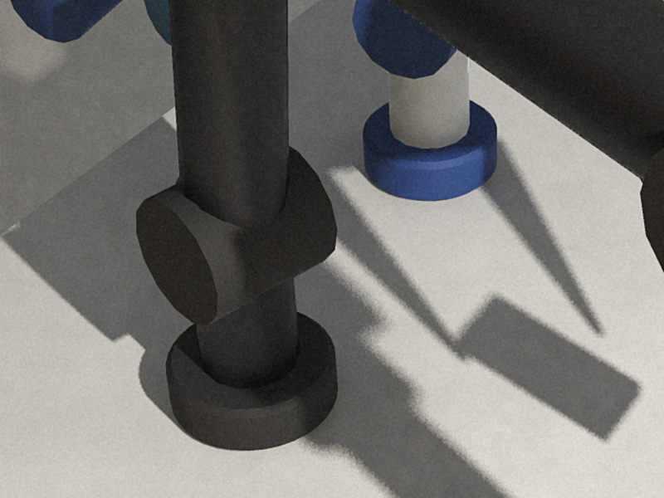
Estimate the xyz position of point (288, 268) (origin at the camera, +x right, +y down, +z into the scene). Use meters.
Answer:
(-0.025, 0.011, 1.033)

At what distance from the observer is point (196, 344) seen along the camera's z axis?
1.117 metres

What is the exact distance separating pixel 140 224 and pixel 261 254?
0.080 meters

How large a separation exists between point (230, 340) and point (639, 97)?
0.446m

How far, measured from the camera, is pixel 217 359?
42.31 inches

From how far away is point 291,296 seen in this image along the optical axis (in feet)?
3.505

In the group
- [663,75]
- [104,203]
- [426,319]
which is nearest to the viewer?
[663,75]

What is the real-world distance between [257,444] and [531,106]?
0.422 metres

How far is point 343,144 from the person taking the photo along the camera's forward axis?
1.345 m

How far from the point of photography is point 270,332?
1.061 m

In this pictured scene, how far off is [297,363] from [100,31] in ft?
7.596

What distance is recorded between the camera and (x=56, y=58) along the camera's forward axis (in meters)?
3.257

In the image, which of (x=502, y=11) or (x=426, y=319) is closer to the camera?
(x=502, y=11)

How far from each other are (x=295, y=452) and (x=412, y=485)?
0.077m

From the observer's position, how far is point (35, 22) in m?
1.356

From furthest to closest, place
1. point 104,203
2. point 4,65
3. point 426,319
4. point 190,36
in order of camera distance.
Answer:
point 4,65, point 104,203, point 426,319, point 190,36

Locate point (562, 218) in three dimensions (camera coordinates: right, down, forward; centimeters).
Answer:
(16.4, -2.2, 125.7)

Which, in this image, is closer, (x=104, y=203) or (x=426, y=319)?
(x=426, y=319)

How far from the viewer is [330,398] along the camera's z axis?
110.2 cm

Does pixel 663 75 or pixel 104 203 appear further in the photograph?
pixel 104 203

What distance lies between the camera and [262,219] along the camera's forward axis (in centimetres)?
100.6

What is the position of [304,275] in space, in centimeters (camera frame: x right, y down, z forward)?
(-1.9, 1.8, 122.3)

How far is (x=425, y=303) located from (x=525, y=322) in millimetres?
70
